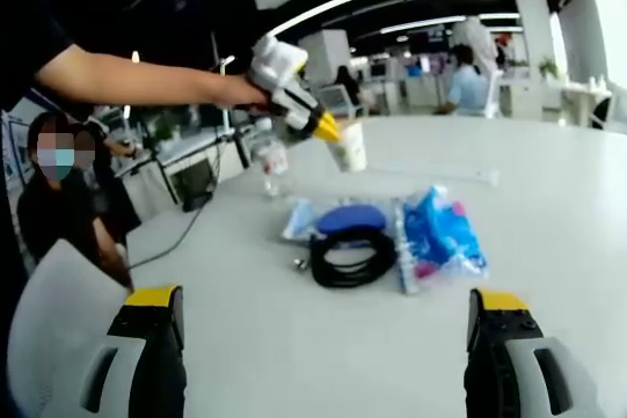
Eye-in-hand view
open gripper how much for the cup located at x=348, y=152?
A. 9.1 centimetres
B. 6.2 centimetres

B

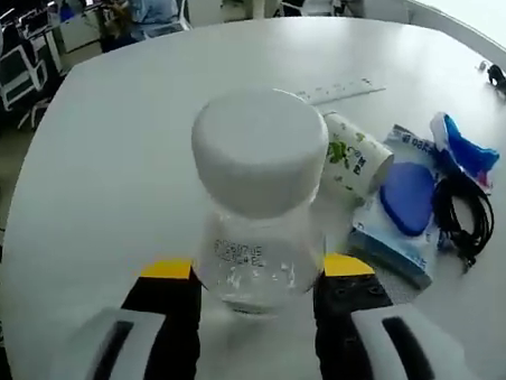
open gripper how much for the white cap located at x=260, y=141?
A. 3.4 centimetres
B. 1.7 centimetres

A

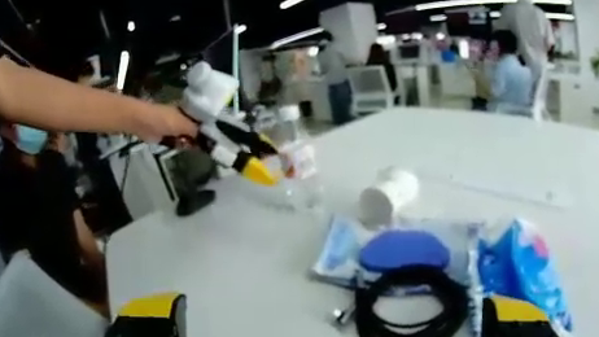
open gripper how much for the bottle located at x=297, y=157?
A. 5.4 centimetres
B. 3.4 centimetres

A

